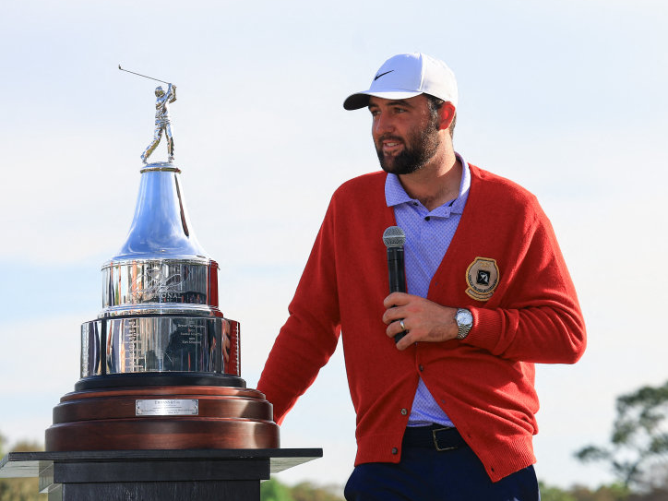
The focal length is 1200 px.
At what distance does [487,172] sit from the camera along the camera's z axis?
467 cm

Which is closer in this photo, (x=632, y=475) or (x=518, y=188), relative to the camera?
(x=518, y=188)

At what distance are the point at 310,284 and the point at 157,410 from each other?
117 cm

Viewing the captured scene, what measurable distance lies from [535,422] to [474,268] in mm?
615

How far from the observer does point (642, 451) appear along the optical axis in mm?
64580

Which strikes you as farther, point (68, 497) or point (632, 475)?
point (632, 475)

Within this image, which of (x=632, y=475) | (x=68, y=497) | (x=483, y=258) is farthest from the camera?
(x=632, y=475)

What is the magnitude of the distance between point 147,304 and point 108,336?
169 mm

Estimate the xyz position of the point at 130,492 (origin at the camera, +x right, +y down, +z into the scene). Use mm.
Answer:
(-610, 725, 3608)

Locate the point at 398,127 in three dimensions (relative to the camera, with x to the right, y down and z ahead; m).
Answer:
(0.23, -0.45, 4.39)

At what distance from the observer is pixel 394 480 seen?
425 cm

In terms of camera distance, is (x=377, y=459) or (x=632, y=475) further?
(x=632, y=475)

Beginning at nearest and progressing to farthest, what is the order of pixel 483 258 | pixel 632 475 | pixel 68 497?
pixel 68 497 < pixel 483 258 < pixel 632 475

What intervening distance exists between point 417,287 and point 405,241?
7.3 inches

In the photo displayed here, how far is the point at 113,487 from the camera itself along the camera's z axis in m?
3.62

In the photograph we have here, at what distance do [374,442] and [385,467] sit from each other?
99mm

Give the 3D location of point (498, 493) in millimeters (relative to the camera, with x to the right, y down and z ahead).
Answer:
(569, 838, 4157)

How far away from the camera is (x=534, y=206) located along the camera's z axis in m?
4.52

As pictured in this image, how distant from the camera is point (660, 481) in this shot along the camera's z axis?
202 feet

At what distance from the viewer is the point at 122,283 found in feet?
12.9

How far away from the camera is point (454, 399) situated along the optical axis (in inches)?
166

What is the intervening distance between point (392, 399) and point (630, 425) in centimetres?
6369

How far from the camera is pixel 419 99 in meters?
4.43
